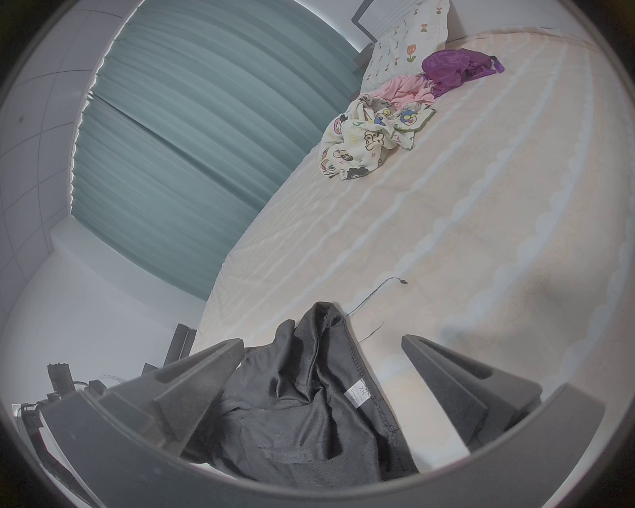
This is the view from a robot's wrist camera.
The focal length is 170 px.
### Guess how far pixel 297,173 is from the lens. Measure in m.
~0.934 m

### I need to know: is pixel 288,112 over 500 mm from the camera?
Yes

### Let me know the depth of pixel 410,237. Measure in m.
~0.175 m

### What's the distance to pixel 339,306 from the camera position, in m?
~0.203 m

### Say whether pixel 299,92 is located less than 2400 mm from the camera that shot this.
Yes

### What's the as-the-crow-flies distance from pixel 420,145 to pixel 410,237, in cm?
~18.1 cm

